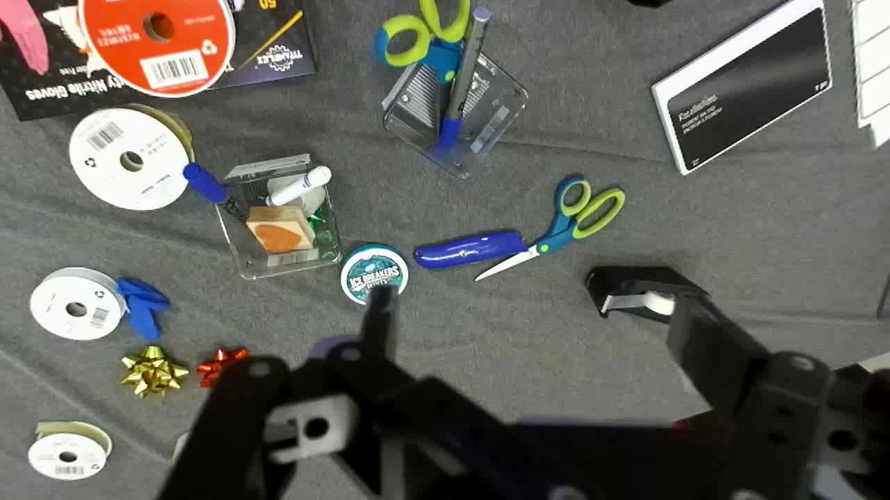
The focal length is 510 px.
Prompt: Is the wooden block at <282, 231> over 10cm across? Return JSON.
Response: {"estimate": false}

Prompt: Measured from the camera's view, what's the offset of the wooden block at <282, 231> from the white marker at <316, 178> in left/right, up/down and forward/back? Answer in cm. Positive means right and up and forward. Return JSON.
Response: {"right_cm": -4.6, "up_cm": -4.4, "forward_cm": 5.2}

